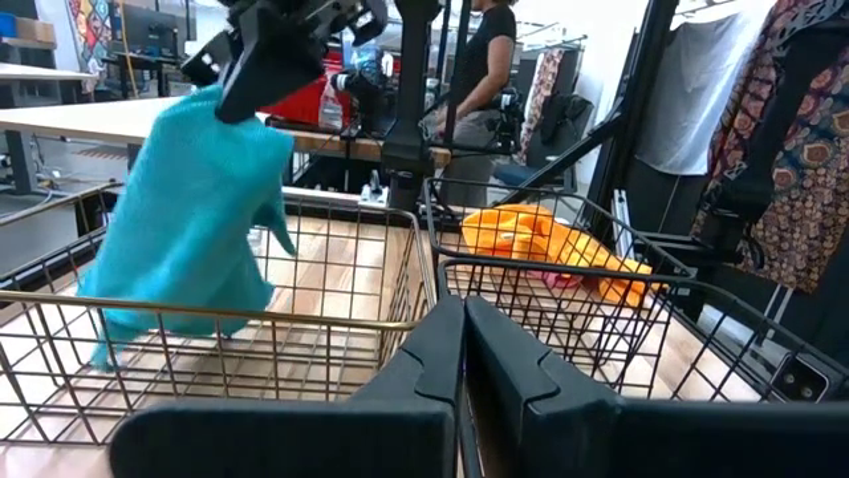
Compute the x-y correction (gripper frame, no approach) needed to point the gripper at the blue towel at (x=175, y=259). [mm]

174 mm to the left, then 48 mm down

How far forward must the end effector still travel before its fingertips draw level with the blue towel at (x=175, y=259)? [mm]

159 mm

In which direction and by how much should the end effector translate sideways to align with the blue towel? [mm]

174 mm to the left

